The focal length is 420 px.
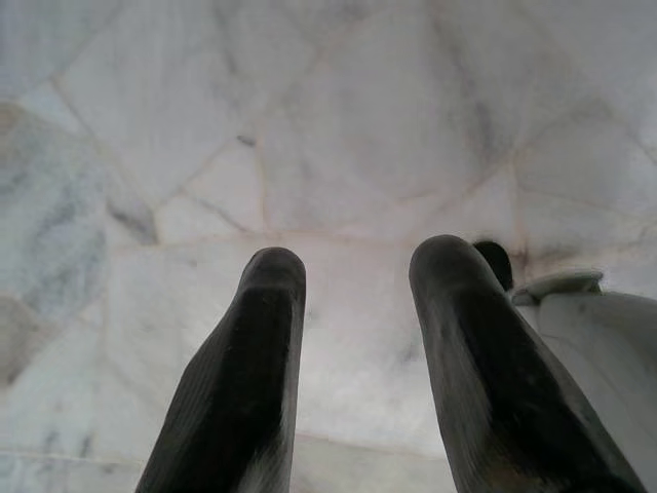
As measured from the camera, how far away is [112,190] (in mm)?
710

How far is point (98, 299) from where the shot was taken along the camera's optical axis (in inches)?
28.54

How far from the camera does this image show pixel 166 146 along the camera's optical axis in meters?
0.689

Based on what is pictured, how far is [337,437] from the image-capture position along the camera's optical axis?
26.24 inches

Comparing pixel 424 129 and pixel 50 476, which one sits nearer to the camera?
pixel 424 129

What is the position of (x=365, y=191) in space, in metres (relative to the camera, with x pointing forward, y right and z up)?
(0.642, 0.053, 0.082)

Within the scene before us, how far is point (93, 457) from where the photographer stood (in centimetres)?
74.5

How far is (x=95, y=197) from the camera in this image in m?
0.717

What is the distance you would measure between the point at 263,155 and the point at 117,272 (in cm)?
33.1

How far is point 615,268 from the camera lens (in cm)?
58.7

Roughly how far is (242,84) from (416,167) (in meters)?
0.309

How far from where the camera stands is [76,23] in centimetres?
76.0

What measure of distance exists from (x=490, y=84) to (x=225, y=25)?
0.431 metres

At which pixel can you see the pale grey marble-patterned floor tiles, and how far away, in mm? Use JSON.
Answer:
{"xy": [340, 134], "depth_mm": 647}

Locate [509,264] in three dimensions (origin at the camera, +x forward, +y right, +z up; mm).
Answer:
(608, 263, -30)

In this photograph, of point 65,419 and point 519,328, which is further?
point 65,419

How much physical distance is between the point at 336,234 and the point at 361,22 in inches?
13.16
